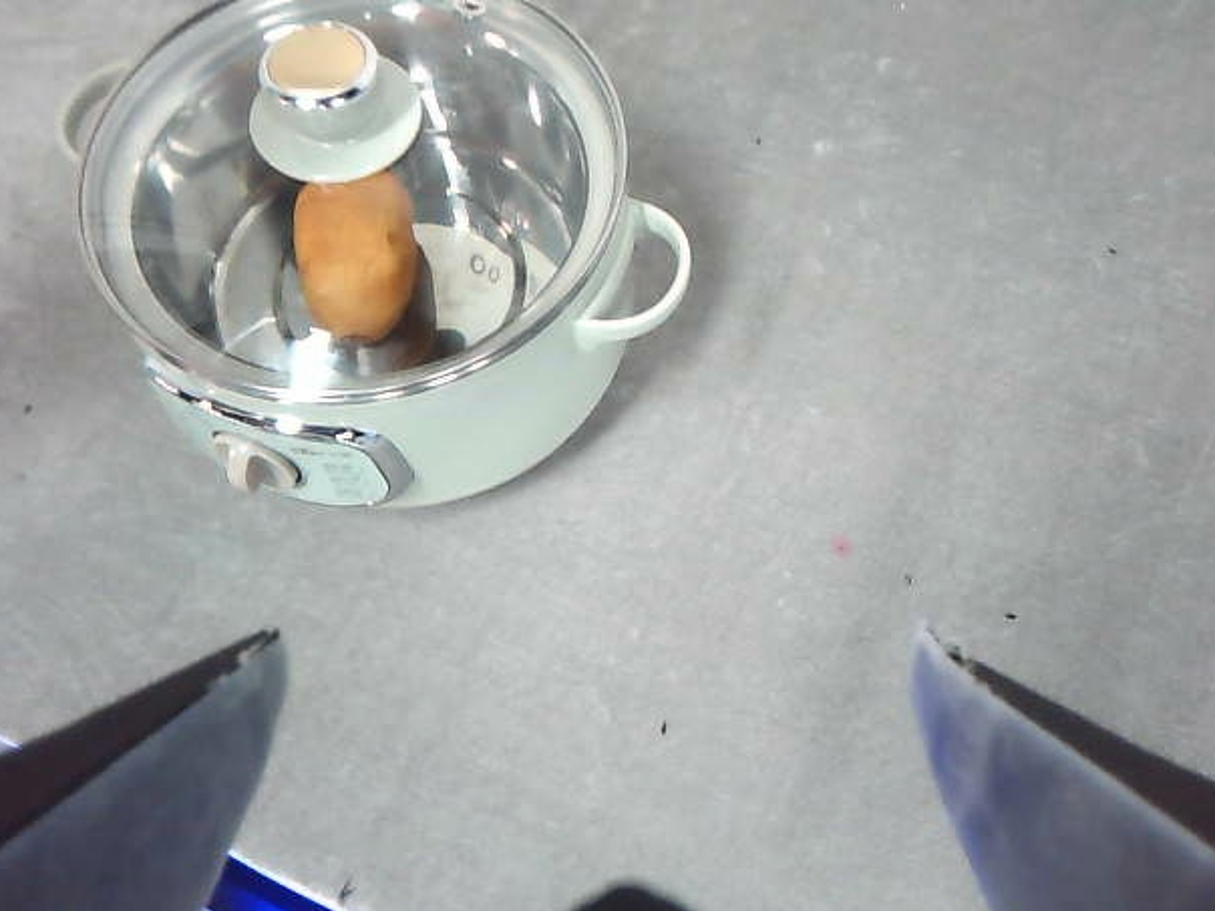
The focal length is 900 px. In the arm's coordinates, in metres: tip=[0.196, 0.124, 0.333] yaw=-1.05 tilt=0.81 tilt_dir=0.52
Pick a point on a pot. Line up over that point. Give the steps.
Pot: at (391, 413)
Going straight down, the gripper lands at: (601, 831)
Gap right in the image ≈ -0.090 m
Gap up in the image ≈ 0.149 m
Image right, in the arm's axes = (cos(yaw), sin(yaw)) = (cos(-1.05), sin(-1.05)) = (0.498, -0.867)
Image up, in the arm's axes = (-sin(yaw), cos(yaw)) = (0.867, 0.498)
Move = gap right × image right + gap up × image up = -0.090 × (0.498, -0.867) + 0.149 × (0.867, 0.498) = (0.084, 0.152) m
Target = tip + move = (0.196, 0.124) + (0.084, 0.152) = (0.280, 0.276) m
Length of the move = √(0.084² + 0.152²) = 0.174 m
Lined up already (within 0.02 m)? 0.174 ≥ 0.02, so no
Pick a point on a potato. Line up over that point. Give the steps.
Potato: at (355, 250)
Going straight down, the gripper lands at: (601, 831)
Gap right in the image ≈ -0.120 m
Gap up in the image ≈ 0.243 m
Image right, in the arm's axes = (cos(yaw), sin(yaw)) = (cos(-1.05), sin(-1.05)) = (0.498, -0.867)
Image up, in the arm's axes = (-sin(yaw), cos(yaw)) = (0.867, 0.498)
Move = gap right × image right + gap up × image up = -0.120 × (0.498, -0.867) + 0.243 × (0.867, 0.498) = (0.151, 0.225) m
Target = tip + move = (0.196, 0.124) + (0.151, 0.225) = (0.347, 0.349) m
Length of the move = √(0.151² + 0.225²) = 0.271 m
Lined up already (within 0.02 m)? 0.271 ≥ 0.02, so no
